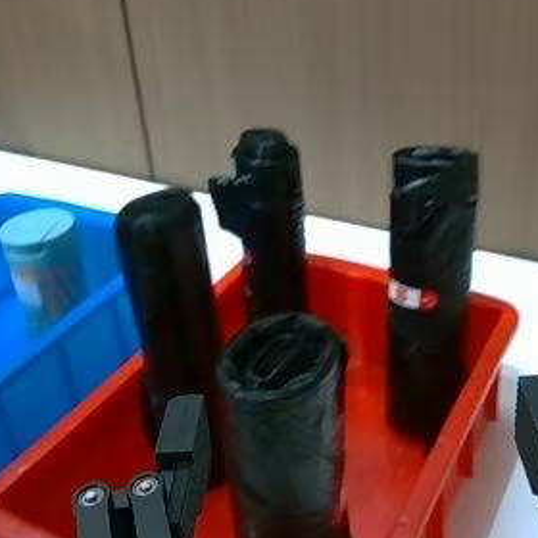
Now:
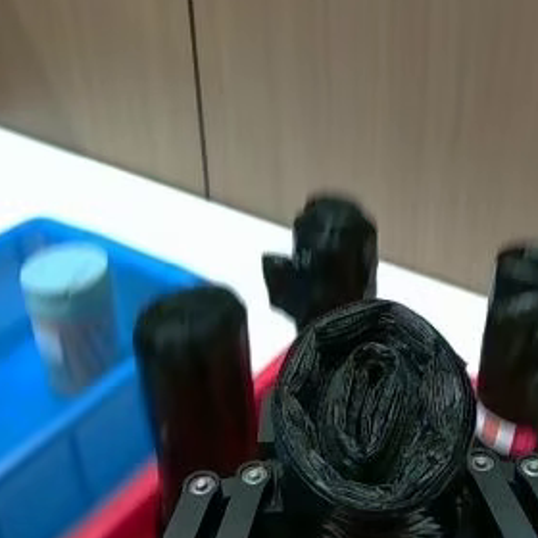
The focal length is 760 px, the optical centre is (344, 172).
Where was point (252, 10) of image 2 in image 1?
[181, 4]
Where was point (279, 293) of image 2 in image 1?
[225, 207]
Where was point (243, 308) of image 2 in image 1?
[197, 206]
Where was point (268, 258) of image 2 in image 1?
[213, 180]
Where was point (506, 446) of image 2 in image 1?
[414, 305]
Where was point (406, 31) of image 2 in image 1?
[315, 9]
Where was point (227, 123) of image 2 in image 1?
[166, 109]
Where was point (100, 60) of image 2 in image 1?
[44, 64]
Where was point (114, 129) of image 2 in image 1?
[61, 127]
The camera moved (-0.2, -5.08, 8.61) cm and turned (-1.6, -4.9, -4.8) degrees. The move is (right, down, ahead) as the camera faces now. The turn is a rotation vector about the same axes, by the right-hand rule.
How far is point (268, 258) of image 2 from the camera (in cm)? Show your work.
Match in image 1: (213, 180)
Lens distortion: small
With the camera's turn undone = (213, 180) rotated by (1.6, 4.9, 4.8) degrees = (280, 151)
Parallax in y = 151 − 258 = -107 px
Pixels from centre = 151 − 172 = -21 px
Depth = (focal length × move down − pixels from centre × move ahead) ÷ parallax = (760 × (-5.08) − (-21) × 8.61) ÷ (-107) = (-3860.8 − (-180.81)) ÷ (-107) = -3679.99 ÷ (-107) = 34.4 cm
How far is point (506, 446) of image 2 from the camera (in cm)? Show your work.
Match in image 1: (414, 305)
Lens distortion: small
With the camera's turn undone = (414, 305) rotated by (1.6, 4.9, 4.8) degrees = (469, 293)
Parallax in y = 293 − 446 = -153 px
Pixels from centre = 293 − 172 = 121 px
Depth = (focal length × move down − pixels from centre × move ahead) ÷ parallax = (760 × (-5.08) − 121 × 8.61) ÷ (-153) = (-3860.8 − 1041.81) ÷ (-153) = -4902.61 ÷ (-153) = 32.0 cm
